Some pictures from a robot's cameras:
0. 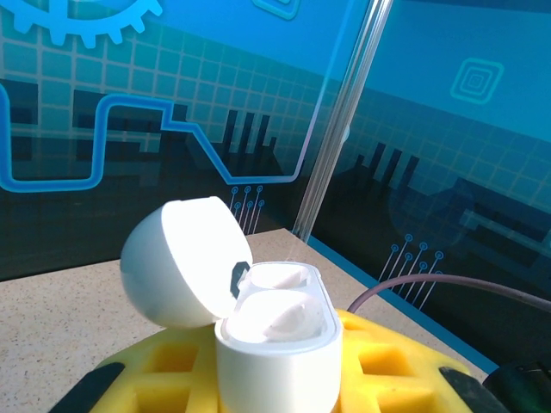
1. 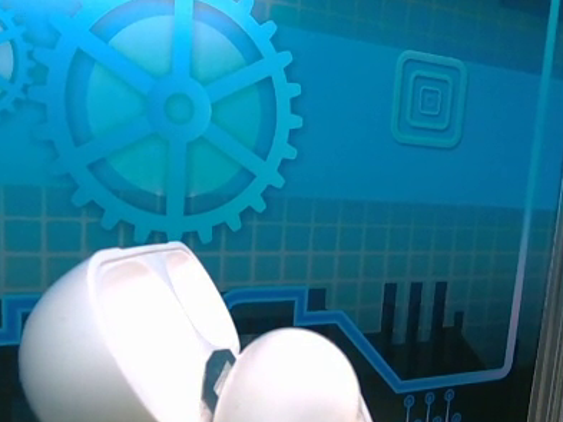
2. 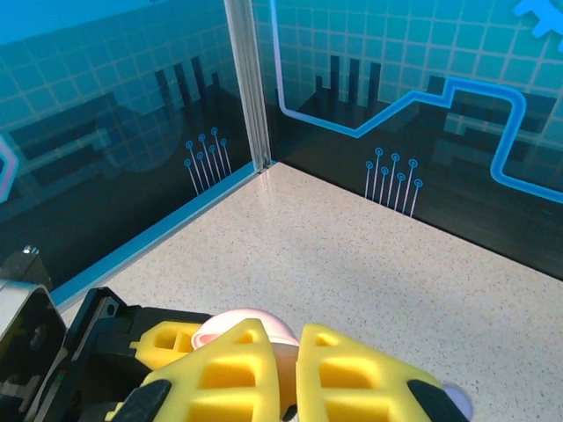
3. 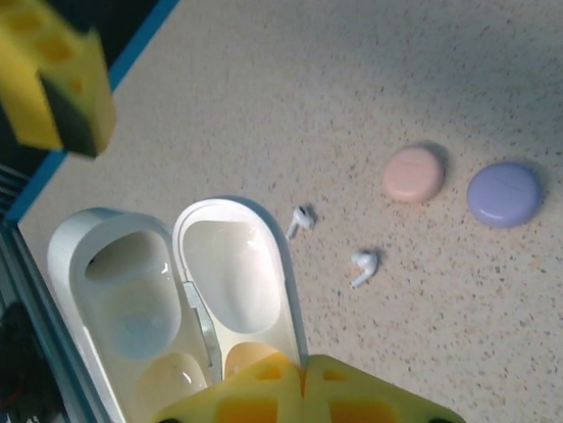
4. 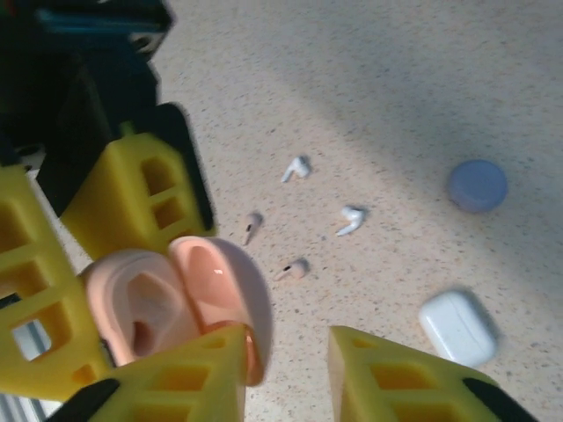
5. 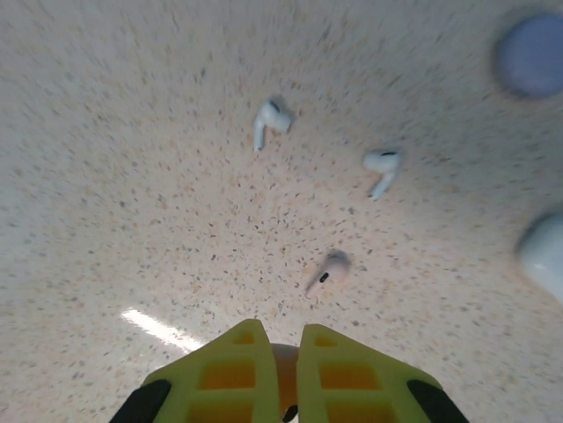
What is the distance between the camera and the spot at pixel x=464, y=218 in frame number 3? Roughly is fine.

0.30 metres

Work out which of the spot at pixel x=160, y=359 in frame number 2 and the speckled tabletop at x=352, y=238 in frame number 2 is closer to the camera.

the spot at pixel x=160, y=359 in frame number 2

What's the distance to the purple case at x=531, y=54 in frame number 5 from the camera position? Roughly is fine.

0.20 metres

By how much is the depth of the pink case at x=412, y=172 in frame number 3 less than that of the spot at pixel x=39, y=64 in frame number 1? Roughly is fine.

0.22 metres

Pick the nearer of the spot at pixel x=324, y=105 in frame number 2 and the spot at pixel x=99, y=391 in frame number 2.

the spot at pixel x=99, y=391 in frame number 2

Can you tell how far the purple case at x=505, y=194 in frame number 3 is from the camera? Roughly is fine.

0.28 metres

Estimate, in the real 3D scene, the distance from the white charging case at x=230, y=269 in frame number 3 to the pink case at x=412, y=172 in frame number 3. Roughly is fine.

0.26 metres

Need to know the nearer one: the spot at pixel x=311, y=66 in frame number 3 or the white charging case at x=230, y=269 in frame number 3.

the white charging case at x=230, y=269 in frame number 3

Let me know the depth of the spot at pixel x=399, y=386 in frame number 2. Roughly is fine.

0.06 metres

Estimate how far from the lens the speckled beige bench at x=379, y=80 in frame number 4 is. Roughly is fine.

0.38 metres

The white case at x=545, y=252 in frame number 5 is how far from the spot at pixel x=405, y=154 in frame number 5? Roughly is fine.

0.10 metres

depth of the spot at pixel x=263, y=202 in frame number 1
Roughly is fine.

0.65 metres

